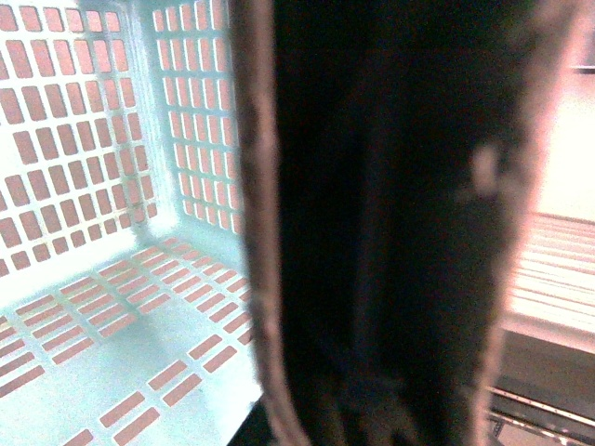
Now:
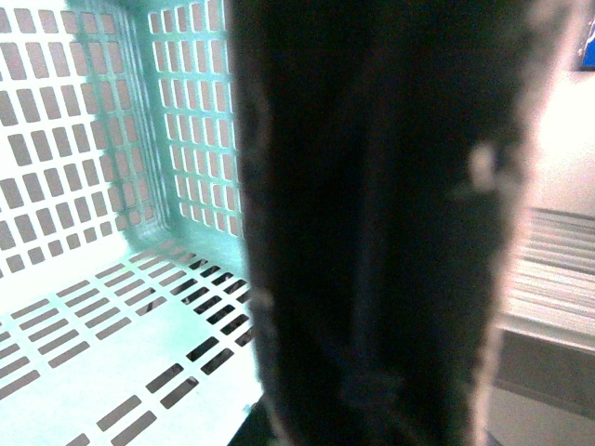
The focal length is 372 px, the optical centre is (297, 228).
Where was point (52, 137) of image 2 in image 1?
[57, 135]
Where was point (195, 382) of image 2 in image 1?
[198, 379]
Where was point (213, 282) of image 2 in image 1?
[216, 279]
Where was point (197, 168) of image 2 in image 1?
[201, 166]
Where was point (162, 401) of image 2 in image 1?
[164, 398]
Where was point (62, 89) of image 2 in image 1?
[67, 87]
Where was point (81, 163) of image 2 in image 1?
[86, 161]
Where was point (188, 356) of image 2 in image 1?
[191, 353]
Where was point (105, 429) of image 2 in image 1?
[108, 425]
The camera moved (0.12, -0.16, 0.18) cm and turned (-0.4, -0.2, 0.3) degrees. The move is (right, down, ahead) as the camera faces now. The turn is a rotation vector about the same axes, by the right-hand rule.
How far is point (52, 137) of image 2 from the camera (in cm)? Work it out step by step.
Same point in image 1: (57, 135)
Lens distortion: small
With the camera's turn undone = (57, 135) rotated by (0.4, 0.2, -0.3) degrees = (58, 134)
Parallax in x = 58 - 52 = 6 px, too small to triangulate
Estimated depth ≈ 25.6 cm
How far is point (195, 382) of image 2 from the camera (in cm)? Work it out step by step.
Same point in image 1: (198, 379)
Lens distortion: small
With the camera's turn undone = (198, 379) rotated by (0.4, 0.2, -0.3) degrees = (200, 376)
Parallax in y = 376 - 382 = -6 px, too small to triangulate
Estimated depth ≈ 21.7 cm
